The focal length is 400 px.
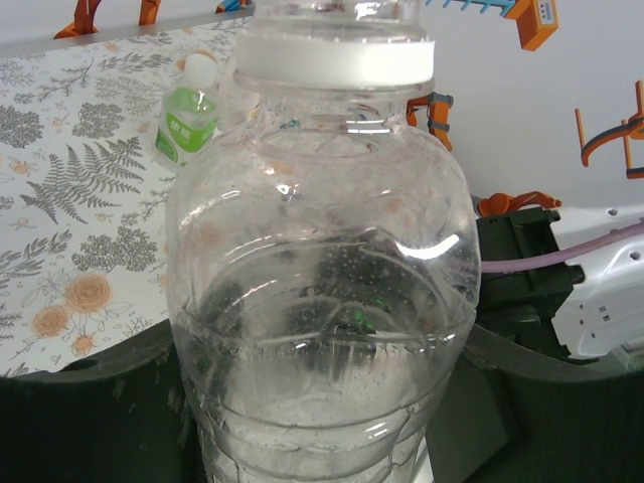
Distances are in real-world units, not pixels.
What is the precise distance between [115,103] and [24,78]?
0.103 metres

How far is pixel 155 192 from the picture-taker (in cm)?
49.6

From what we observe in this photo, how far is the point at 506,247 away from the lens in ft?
0.920

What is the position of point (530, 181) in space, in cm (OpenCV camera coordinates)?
(40.6, -11.6, 74.7)

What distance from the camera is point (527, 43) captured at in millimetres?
644

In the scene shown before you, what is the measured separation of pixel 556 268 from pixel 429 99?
2.029ft

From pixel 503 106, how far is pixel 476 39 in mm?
126

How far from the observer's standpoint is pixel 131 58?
58.2 cm

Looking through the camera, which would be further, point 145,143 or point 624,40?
point 624,40

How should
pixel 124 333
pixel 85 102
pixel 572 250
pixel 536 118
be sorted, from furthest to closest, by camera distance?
1. pixel 536 118
2. pixel 85 102
3. pixel 124 333
4. pixel 572 250

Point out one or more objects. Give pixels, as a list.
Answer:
- white band (332,62)
- clear bottle (322,282)

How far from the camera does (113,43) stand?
58.2 centimetres

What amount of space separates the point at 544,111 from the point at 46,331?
0.786 metres

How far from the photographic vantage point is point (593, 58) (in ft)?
1.976

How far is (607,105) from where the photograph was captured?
619 mm

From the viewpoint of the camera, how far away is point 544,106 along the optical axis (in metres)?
0.673

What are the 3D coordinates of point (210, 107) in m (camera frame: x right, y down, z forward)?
(-0.123, -0.155, 0.450)

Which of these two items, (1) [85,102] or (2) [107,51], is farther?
(2) [107,51]
